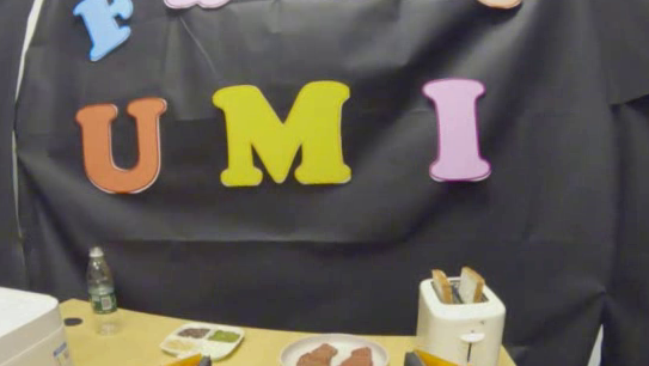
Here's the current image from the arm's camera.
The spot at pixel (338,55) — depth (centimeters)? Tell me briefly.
I'd estimate 97.1 centimeters.
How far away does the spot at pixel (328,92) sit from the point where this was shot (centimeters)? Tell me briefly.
Its depth is about 97.3 centimeters.
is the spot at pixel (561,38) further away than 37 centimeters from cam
yes
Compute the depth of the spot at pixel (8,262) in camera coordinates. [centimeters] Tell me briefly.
The spot at pixel (8,262) sits about 83.6 centimeters away.
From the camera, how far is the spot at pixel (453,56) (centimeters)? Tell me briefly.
Its depth is about 95.3 centimeters.
